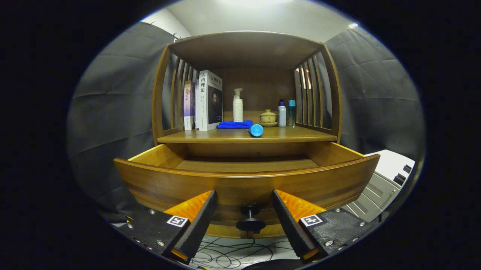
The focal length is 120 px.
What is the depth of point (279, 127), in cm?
50.5
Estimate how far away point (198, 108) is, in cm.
42.8
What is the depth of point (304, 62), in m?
0.403
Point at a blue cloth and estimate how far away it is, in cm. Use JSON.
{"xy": [227, 124], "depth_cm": 49.5}
